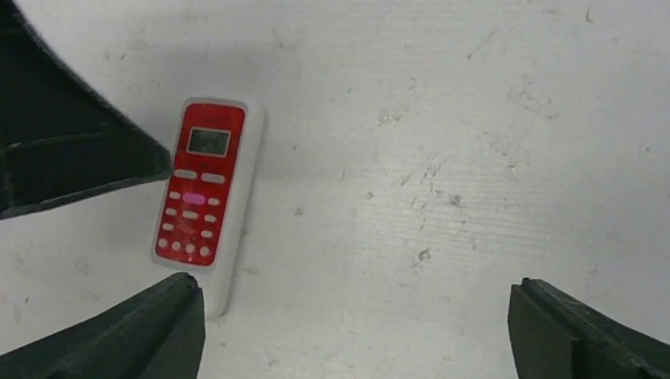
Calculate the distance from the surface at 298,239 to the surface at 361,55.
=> Approximately 4.5 in.
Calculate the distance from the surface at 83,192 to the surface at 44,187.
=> Approximately 0.6 in.
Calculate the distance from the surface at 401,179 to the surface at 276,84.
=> Approximately 4.0 in.
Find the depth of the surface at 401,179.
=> It's roughly 12.8 in from the lens.
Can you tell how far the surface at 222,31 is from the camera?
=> Roughly 15.1 in.
